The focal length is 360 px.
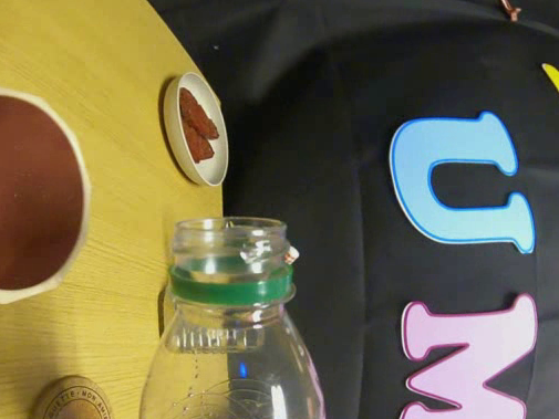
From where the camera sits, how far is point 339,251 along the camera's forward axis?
2.064 feet

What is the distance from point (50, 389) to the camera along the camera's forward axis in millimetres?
166

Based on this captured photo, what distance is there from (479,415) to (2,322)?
0.751 m

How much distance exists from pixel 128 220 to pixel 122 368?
17.4 centimetres

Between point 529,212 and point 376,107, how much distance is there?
388 millimetres

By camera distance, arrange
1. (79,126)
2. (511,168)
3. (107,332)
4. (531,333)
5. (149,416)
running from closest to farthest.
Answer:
(149,416)
(107,332)
(79,126)
(531,333)
(511,168)

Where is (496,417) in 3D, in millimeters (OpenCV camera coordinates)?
(451, 417, 503)

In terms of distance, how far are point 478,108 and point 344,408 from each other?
75.8 cm

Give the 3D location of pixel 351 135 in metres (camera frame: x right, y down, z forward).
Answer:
(0.141, -0.172, 0.697)

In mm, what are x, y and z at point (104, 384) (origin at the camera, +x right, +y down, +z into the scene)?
(-134, 148, 223)

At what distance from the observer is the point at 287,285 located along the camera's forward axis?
0.093 meters

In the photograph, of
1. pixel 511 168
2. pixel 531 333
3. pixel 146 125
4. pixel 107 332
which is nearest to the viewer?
pixel 107 332

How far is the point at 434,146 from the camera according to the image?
0.669 m

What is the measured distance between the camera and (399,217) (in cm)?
63.5

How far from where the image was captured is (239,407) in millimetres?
78

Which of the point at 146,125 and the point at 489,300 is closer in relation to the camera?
the point at 146,125

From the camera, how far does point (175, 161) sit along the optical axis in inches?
20.45

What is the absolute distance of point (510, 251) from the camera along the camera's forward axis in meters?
0.597

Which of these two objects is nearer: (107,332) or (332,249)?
(107,332)

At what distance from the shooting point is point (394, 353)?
1.848 ft

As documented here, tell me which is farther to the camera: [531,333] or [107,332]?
[531,333]

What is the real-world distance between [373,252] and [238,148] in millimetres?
347

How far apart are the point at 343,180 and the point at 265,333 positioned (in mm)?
603
